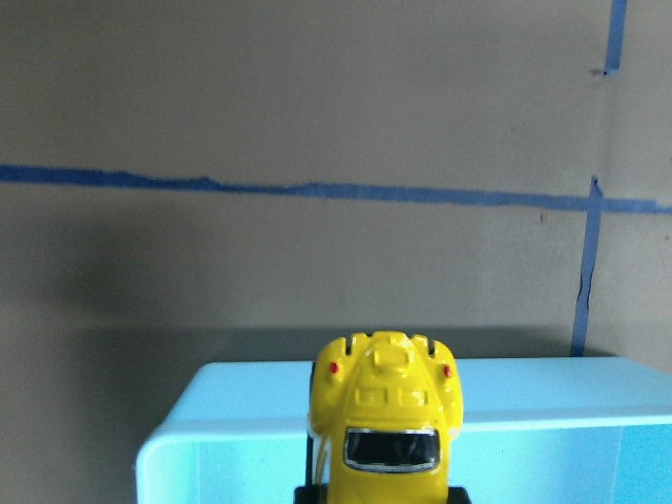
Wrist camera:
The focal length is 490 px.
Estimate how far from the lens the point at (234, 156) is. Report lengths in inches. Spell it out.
eleven inches

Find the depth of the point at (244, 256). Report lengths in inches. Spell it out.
twelve inches

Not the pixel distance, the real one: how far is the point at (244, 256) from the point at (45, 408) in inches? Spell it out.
six inches

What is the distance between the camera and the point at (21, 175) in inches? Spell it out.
eleven inches

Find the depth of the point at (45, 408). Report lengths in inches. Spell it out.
twelve inches

